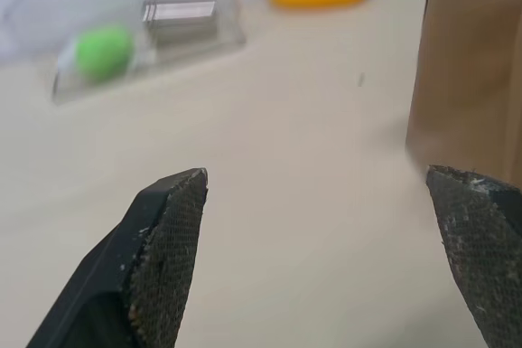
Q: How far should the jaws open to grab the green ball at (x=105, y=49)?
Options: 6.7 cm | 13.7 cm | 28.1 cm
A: 6.7 cm
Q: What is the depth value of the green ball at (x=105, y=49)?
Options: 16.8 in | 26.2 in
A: 16.8 in
